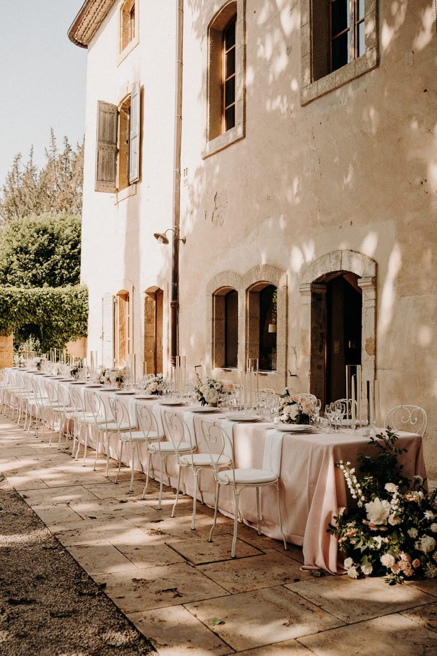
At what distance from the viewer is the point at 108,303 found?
14.1 m

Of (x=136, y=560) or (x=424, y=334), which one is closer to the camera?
(x=136, y=560)

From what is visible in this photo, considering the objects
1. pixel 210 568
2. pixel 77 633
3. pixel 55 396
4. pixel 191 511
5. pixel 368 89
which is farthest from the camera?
pixel 55 396

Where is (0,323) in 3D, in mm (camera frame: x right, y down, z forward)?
(-5512, -109, 15383)

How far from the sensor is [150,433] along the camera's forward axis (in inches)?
235

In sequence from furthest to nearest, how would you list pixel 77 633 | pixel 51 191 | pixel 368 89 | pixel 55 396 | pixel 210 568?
pixel 51 191
pixel 55 396
pixel 368 89
pixel 210 568
pixel 77 633

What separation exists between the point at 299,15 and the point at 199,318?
470 cm

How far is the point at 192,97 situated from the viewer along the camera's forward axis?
10.4 m

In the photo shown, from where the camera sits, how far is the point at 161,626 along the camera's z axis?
2.96 m

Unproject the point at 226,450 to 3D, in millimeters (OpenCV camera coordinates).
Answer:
(67, 986, 4891)

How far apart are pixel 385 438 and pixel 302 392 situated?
3.44 metres

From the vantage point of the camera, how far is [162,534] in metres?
4.45

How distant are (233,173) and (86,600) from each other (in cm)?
704

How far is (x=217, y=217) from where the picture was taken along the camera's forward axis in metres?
9.57

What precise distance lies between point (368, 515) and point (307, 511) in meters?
0.50

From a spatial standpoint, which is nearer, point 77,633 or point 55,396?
point 77,633

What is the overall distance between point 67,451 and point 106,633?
5.34m

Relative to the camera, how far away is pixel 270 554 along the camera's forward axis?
4.04 metres

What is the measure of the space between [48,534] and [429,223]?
430 cm

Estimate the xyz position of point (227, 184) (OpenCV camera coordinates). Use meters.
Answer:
(0.14, -2.19, 9.27)

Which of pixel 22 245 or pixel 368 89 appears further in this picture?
pixel 22 245

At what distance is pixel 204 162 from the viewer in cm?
997

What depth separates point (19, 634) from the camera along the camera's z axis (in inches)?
113
